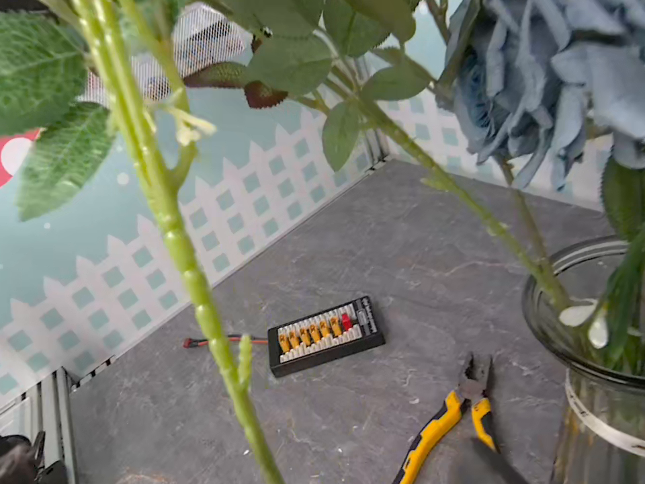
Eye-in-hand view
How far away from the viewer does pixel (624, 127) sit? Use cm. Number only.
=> 16.8
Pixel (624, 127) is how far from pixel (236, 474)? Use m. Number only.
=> 0.466
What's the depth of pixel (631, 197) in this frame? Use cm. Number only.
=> 24.8
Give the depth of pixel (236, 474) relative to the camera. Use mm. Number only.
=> 493
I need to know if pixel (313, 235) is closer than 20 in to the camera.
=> No.
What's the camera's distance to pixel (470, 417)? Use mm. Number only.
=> 472
